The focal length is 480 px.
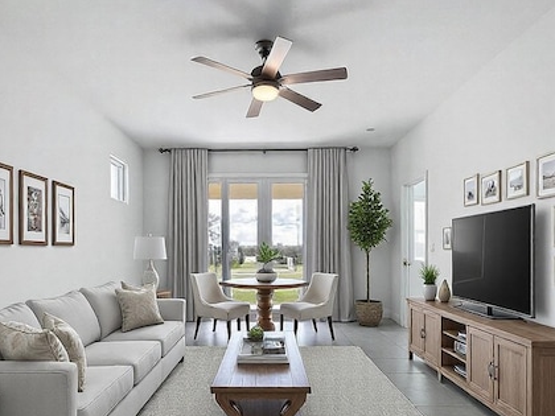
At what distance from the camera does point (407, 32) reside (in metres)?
3.66

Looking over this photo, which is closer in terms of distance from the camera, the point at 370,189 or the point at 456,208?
the point at 456,208

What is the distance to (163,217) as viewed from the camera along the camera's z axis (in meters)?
7.60

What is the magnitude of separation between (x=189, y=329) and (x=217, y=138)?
2774mm

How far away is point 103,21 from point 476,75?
320 cm

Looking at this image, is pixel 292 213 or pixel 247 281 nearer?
pixel 247 281

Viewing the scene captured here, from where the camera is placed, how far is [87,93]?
488 cm

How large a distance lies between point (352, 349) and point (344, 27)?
3406 mm

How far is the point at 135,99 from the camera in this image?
516 cm

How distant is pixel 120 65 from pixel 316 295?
378 centimetres

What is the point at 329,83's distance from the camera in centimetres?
477

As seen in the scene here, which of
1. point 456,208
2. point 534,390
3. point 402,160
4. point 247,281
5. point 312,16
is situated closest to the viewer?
point 534,390

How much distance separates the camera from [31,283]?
12.5ft

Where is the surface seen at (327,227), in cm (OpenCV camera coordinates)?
(77, 32, 747)

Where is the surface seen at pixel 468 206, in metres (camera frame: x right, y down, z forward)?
(1.83, 0.00, 4.62)

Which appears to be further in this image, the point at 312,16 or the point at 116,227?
the point at 116,227

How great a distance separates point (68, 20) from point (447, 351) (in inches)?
152

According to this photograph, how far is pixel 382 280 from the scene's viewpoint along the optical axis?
759 cm

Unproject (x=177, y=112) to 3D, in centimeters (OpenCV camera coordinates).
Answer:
(-117, -110, 566)

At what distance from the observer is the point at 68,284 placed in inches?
178

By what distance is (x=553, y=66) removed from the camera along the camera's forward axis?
3358 millimetres

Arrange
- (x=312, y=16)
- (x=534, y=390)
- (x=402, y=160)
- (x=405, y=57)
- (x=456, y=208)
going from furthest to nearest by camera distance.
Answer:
(x=402, y=160), (x=456, y=208), (x=405, y=57), (x=312, y=16), (x=534, y=390)

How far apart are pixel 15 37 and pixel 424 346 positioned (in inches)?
170
